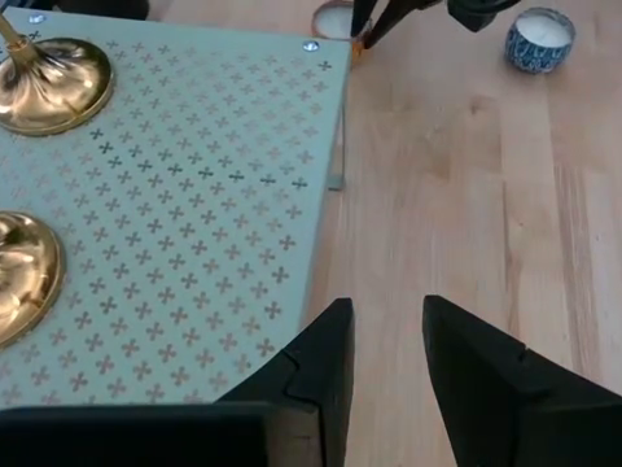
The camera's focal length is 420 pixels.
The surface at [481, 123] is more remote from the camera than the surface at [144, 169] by 0.165 meters.
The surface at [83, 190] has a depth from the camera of 0.214 meters.
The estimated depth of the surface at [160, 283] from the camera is 0.190 meters.
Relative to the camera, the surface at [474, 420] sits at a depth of 0.071 meters.
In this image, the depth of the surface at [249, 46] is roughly 0.250 meters.
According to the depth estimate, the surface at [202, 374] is 0.171 meters from the camera.
